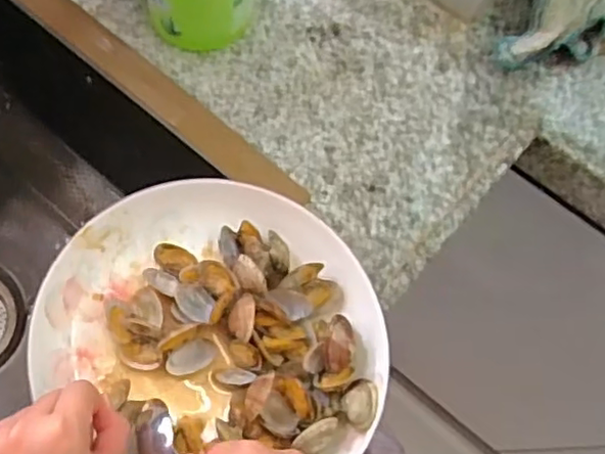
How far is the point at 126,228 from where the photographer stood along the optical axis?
44.1 centimetres

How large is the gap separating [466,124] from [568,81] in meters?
0.090

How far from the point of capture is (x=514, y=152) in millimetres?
534

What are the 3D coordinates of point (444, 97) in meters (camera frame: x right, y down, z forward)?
(0.102, -0.099, 0.544)

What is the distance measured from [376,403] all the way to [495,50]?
0.983 feet

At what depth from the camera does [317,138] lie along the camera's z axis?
514mm

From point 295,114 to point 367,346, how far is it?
19.2 cm

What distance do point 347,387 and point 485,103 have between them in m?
0.261

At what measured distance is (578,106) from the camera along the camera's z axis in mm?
562

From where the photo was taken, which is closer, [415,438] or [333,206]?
[333,206]

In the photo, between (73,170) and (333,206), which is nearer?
(333,206)

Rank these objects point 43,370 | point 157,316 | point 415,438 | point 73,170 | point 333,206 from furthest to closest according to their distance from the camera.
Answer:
point 415,438
point 73,170
point 333,206
point 157,316
point 43,370

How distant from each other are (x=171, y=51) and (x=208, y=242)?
16.9 cm

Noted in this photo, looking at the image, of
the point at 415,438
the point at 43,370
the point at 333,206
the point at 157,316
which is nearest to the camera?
the point at 43,370

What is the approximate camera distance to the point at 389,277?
483 mm

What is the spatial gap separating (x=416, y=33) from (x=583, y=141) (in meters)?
0.149

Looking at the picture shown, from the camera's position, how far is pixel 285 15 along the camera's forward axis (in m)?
0.547

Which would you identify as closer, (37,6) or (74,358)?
(74,358)

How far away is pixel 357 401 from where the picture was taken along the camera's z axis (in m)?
0.403

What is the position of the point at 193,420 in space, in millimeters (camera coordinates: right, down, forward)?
(-72, 127, 414)

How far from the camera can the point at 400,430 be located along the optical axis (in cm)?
130.6

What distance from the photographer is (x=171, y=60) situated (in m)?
0.514

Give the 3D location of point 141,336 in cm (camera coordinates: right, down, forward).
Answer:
(-10.8, 7.4, 42.1)
